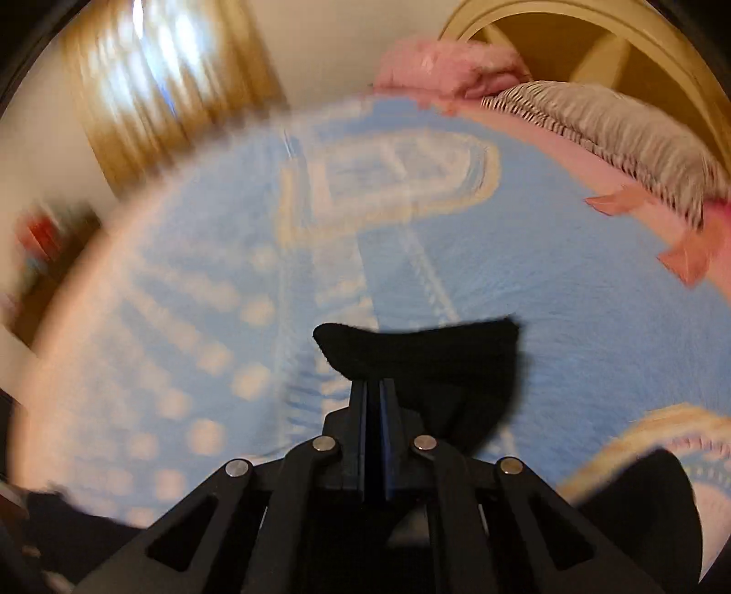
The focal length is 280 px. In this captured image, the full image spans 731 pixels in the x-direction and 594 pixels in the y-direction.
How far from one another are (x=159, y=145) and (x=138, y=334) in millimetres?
2051

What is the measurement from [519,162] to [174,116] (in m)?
2.173

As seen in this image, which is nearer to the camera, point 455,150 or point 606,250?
point 606,250

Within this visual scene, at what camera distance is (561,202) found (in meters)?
0.243

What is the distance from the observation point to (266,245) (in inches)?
12.00

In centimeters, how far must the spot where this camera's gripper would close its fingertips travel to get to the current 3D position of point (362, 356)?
5.3

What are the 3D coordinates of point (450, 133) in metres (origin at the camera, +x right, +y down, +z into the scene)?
(0.152, -0.334, 0.425)

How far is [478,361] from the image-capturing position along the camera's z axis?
161mm

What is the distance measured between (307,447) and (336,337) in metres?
0.124

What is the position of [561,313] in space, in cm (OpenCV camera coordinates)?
(14.0, -0.1, 17.0)

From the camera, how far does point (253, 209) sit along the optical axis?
38.1 cm

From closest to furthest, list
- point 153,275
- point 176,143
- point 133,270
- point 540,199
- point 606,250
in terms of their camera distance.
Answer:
point 606,250 < point 540,199 < point 153,275 < point 133,270 < point 176,143

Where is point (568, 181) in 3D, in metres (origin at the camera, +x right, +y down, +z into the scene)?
(0.260, -0.173, 0.267)

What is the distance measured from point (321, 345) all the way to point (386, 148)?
1.260 feet

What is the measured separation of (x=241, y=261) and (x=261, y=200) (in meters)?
0.155

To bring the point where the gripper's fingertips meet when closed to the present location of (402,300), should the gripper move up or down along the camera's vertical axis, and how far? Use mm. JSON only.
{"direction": "up", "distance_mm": 47}

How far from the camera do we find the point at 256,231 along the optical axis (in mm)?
332

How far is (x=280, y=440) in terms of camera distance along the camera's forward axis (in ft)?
0.533

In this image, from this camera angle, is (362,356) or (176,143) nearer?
(362,356)

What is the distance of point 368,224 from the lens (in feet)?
0.932

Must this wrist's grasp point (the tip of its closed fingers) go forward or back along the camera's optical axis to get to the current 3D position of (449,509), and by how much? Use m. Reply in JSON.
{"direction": "back", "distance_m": 0.079}

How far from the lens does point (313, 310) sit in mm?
225

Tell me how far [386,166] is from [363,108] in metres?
0.548

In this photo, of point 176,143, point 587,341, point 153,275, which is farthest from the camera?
point 176,143

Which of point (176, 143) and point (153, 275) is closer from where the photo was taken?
point (153, 275)

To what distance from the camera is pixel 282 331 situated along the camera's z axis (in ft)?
0.718

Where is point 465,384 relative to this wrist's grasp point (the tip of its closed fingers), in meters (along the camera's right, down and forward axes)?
(0.056, 0.004, 0.024)
